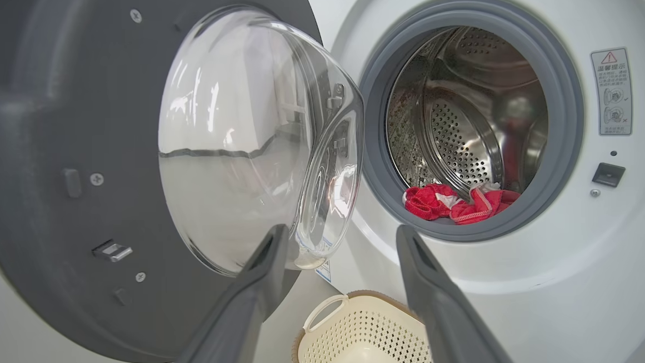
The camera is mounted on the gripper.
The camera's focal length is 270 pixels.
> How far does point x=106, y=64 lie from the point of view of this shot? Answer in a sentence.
Point x=106, y=64 is at a depth of 154 millimetres.
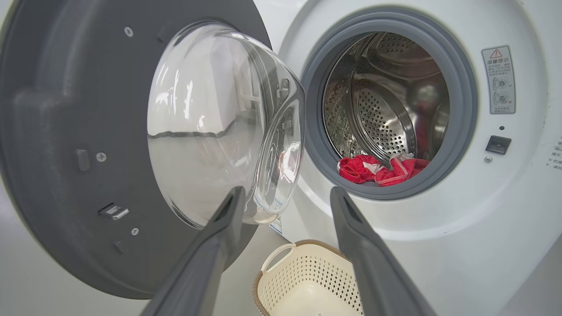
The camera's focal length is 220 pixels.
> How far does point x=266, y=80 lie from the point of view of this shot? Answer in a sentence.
Point x=266, y=80 is at a depth of 276 millimetres.
